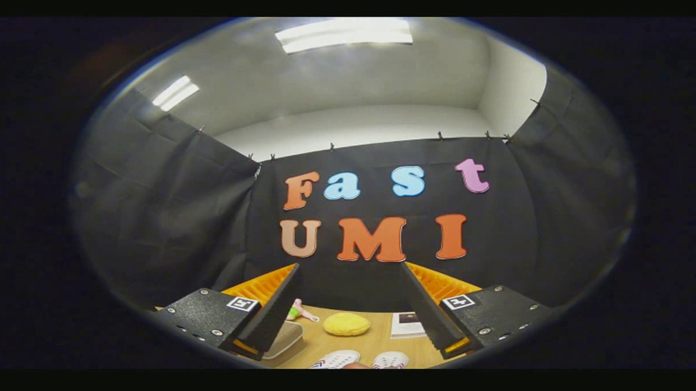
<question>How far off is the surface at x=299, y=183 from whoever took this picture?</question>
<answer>The estimated depth of the surface at x=299, y=183 from the camera is 38.4 inches.</answer>
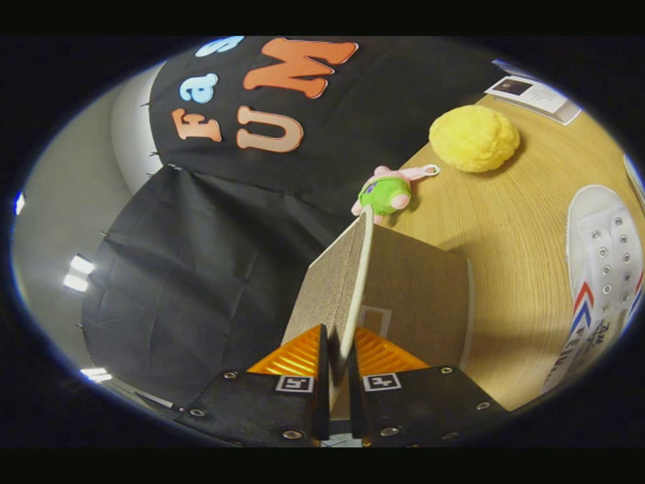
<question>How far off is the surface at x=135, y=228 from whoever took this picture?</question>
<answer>The estimated depth of the surface at x=135, y=228 from the camera is 25.4 inches.</answer>
